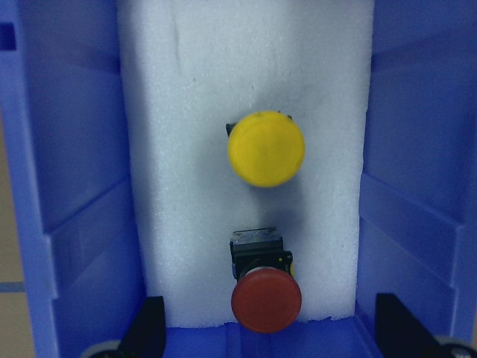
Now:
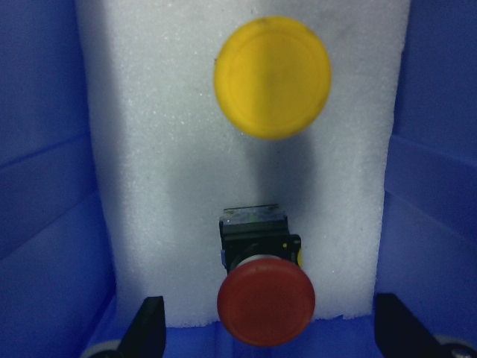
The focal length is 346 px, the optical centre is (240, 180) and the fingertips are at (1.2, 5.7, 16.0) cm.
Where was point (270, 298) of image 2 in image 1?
[269, 298]
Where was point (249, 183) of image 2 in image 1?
[252, 211]
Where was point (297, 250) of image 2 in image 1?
[289, 263]
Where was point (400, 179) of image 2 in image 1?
[370, 208]
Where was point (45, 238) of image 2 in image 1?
[99, 261]
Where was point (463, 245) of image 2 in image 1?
[417, 264]
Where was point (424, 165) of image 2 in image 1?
[386, 199]
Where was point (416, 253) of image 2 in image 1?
[384, 266]
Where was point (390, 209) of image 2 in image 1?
[364, 231]
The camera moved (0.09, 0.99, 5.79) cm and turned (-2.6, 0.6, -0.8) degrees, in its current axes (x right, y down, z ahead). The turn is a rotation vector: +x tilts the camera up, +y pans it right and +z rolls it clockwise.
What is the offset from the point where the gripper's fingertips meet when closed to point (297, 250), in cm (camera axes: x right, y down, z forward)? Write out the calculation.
Same point in image 1: (289, 263)
Lens distortion: small
Without the rotation = (289, 263) rotated by (2.6, -0.6, 0.8) degrees = (284, 247)
Disparity in x = 284 − 297 = -13 px
Pixels from centre = 284 − 240 = 44 px
Depth = (focal length × move right − pixels from centre × move ahead) / disparity = (346 × 0.09 − 44 × 5.79) / (-13) = (31.14 − 254.76) / (-13) = -223.62 / (-13) = 17.2 cm
Right of the camera = (x − centre x) × depth / focal length = (297 − 240) × 17.2 / 346 = 2.8 cm
Down from the camera = (y − centre y) × depth / focal length = (250 − 180) × 17.2 / 346 = 3.5 cm
Offset = (right, down, depth) − fingertips = (2.8, 3.5, 17.2) − (1.2, 5.7, 16.0) = (1.6, -2.2, 1.2) cm
Is that point where the fingertips would close? no
